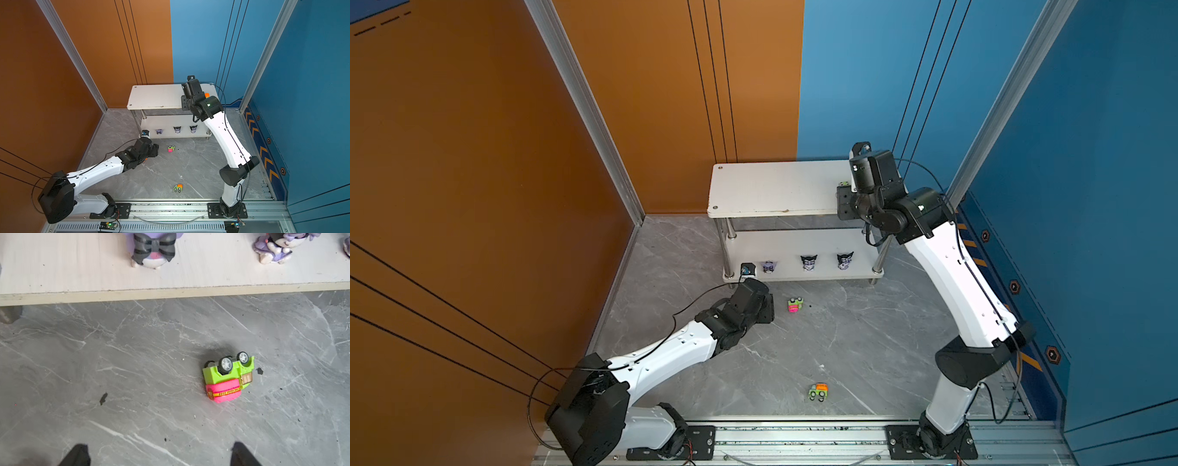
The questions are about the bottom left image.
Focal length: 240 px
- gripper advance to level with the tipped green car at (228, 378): 11 cm
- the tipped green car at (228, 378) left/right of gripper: right
